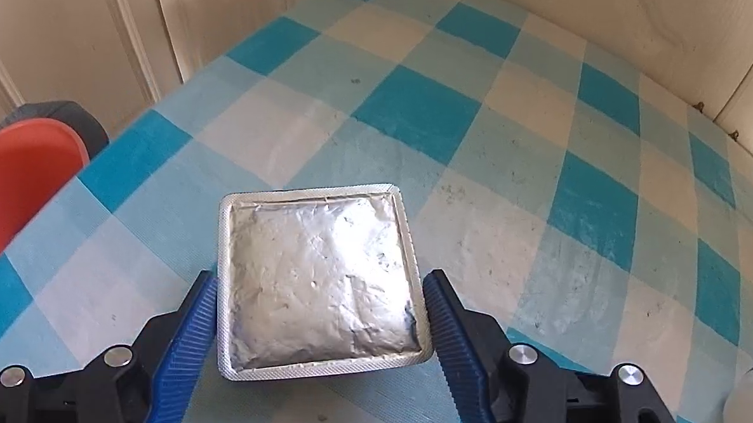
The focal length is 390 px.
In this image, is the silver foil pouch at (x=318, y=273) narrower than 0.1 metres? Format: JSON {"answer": true}
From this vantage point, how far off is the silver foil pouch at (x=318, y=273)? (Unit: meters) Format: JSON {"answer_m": 0.114}
